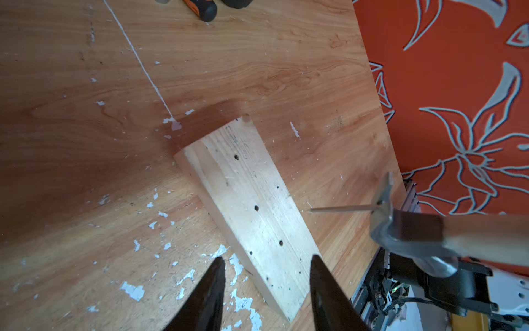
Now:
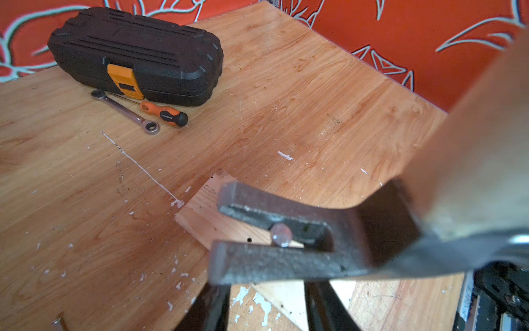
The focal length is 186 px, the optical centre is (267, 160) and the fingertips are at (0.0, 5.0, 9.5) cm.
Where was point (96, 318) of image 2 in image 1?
[15, 235]
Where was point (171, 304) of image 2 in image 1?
[138, 244]
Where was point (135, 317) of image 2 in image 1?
[84, 248]
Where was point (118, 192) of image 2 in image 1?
[82, 58]
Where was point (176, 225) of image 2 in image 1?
[174, 154]
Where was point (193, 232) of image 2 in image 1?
[203, 178]
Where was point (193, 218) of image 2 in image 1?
[205, 160]
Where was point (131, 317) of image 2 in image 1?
[78, 246]
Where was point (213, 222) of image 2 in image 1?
[227, 175]
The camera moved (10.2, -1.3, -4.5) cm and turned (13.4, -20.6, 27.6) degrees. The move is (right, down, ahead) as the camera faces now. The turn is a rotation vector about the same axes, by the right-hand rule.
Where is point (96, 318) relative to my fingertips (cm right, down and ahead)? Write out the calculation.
In image 1: (15, 235)
Lens distortion: small
Without the rotation = (15, 235) rotated by (-13.4, 20.6, -27.6) degrees = (177, 342)
Parallax in x = 177 - 96 = 81 px
Pixels from centre = 177 - 267 = -90 px
Depth = (focal length * move right - pixels from centre * move ahead) / parallax = (186 * 10.2 - (-90) * (-4.5)) / 81 = (1897.2 - 405) / 81 = 1492.2 / 81 = 18.4 cm
Right of the camera ≈ -17.0 cm
Down from the camera ≈ 14.7 cm
Offset = (right, down, depth) - fingertips = (-17.0, 14.7, 18.4) - (0.0, 5.0, 9.5) = (-17.0, 9.7, 8.9) cm
Between the fingers? no
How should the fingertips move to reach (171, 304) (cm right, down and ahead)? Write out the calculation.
In image 1: (138, 244)
Lens distortion: small
Without the rotation = (138, 244) rotated by (-13.4, 20.6, -27.6) degrees = (267, 326)
Parallax in x = 267 - 171 = 96 px
Pixels from centre = 267 - 267 = 0 px
Depth = (focal length * move right - pixels from centre * move ahead) / parallax = (186 * 10.2 - 0 * (-4.5)) / 96 = (1897.2 - 0) / 96 = 1897.2 / 96 = 19.8 cm
Right of the camera ≈ -10.3 cm
Down from the camera ≈ 14.5 cm
Offset = (right, down, depth) - fingertips = (-10.3, 14.5, 19.8) - (0.0, 5.0, 9.5) = (-10.3, 9.5, 10.3) cm
Between the fingers? no
